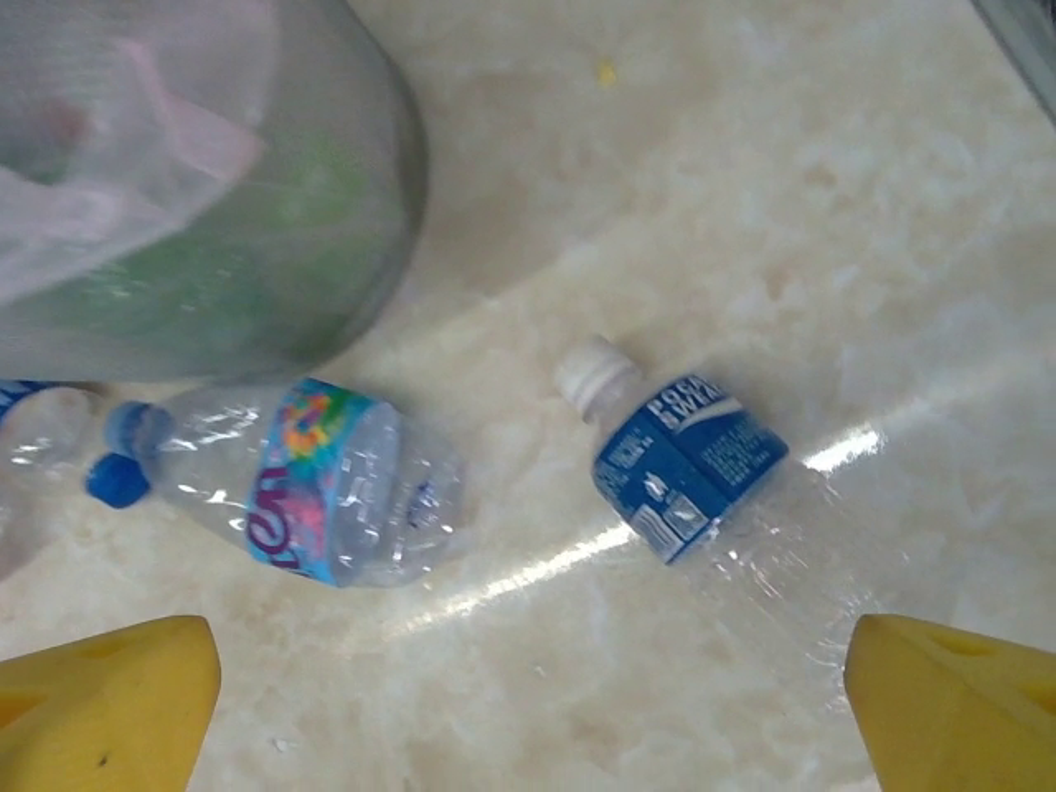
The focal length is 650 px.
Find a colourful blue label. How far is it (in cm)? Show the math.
Location: (294, 490)
Edges: (285, 568), (328, 383)
Size in pixels = √((328 − 285)² + (568 − 383)²) = 190 px
True size ≈ 8.7 cm
Depth = focal length × true size / size in pixels = 650 × 8.7 / 190 = 29.8 cm
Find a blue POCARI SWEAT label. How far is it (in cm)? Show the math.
Location: (690, 452)
Edges: (626, 519), (738, 404)
Size in pixels = √((738 − 626)² + (519 − 404)²) = 161 px
True size ≈ 5.8 cm
Depth = focal length × true size / size in pixels = 650 × 5.8 / 161 = 23.4 cm
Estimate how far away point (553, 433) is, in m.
0.305
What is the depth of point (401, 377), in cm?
33.4
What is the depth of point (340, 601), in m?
0.337
